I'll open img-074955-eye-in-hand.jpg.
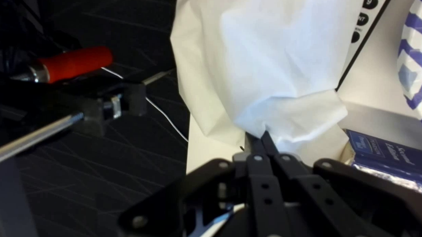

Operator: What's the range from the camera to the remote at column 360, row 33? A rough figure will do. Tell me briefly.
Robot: Somewhere near 0.16 m.
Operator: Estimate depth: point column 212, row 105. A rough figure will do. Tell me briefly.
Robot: Estimated at 0.16 m.
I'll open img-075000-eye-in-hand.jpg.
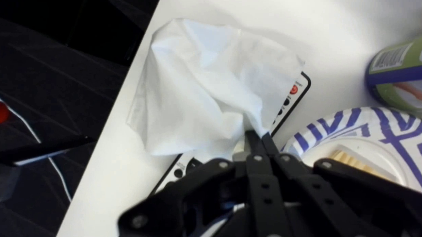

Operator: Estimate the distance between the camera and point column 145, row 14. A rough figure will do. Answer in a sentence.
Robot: The camera is 0.88 m from point column 145, row 14.
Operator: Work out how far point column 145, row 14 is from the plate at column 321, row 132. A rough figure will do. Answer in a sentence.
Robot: I'd say 0.85 m.
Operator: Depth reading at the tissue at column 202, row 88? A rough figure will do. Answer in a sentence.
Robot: I'd estimate 0.16 m.
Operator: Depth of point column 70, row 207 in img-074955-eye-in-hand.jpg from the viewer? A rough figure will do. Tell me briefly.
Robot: Depth: 1.55 m.
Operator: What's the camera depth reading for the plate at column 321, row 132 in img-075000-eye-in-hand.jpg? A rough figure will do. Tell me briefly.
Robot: Roughly 0.18 m from the viewpoint.
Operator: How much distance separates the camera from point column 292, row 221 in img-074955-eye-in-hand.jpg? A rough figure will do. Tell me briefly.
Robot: About 0.09 m.
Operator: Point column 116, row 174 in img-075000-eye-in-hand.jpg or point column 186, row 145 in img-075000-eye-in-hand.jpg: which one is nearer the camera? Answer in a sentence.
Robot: It looks like point column 186, row 145 in img-075000-eye-in-hand.jpg is nearer.
